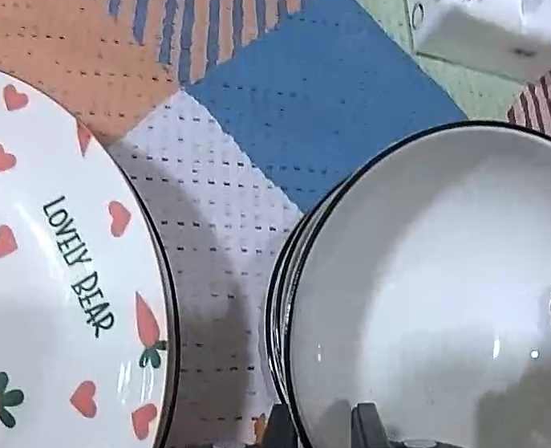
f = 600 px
How far does the camera sit from the checked tablecloth at (313, 79)? I need it in millimeters. Just the number. -> 297
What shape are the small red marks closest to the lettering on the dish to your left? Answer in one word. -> Heart
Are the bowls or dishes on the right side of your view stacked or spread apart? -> Stacked together
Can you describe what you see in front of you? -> A white dish printed with red hearts and the words "LOVELY BEAR" sits to the left of a stack of dark-rimmed white dishes on a colourful patchwork-patterned cloth.
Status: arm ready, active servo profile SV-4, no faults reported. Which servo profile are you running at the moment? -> I'm running servo profile SV-4.
